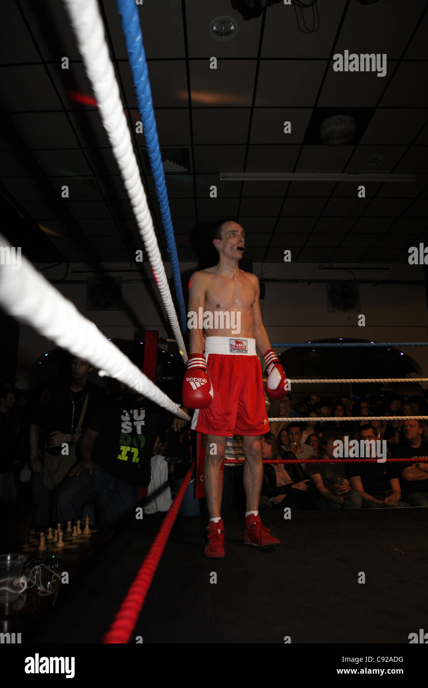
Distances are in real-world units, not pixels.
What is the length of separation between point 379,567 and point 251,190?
3836mm

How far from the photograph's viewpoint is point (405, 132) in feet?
11.6

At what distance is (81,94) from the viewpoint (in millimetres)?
3133

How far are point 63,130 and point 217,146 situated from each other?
136 cm

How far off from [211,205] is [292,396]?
3976 mm

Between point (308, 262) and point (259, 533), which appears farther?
point (308, 262)

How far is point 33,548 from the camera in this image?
1.67 m

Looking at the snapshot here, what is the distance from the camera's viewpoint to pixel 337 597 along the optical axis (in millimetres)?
1124

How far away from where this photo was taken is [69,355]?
19.6ft

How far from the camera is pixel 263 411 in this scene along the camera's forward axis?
1.71 metres

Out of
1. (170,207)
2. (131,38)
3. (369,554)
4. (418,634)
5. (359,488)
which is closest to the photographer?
(131,38)

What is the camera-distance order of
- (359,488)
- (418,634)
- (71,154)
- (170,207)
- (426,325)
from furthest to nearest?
(426,325)
(170,207)
(71,154)
(359,488)
(418,634)

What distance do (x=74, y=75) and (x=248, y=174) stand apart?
5.88 ft

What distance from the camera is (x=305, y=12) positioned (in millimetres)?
2557

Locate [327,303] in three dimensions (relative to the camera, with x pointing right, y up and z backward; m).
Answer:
(1.77, 0.63, -6.28)

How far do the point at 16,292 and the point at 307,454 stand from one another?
3.20 m

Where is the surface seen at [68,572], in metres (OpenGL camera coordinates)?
(-0.47, -0.74, -1.30)

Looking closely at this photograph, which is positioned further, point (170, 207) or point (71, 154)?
point (170, 207)

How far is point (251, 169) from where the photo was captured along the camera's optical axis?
13.3 ft

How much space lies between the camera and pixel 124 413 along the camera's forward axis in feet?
8.15

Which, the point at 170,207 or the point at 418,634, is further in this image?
the point at 170,207

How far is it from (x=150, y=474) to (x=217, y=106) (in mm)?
2847
